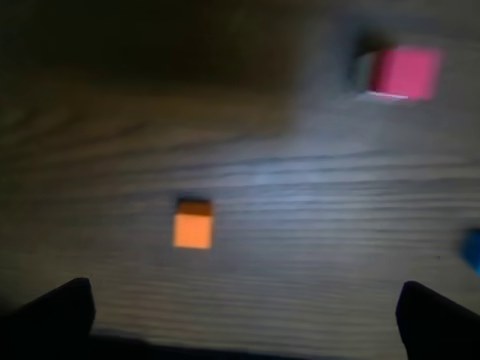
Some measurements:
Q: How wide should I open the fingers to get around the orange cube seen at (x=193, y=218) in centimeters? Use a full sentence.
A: The orange cube seen at (x=193, y=218) is roughly 2.8 centimetres across.
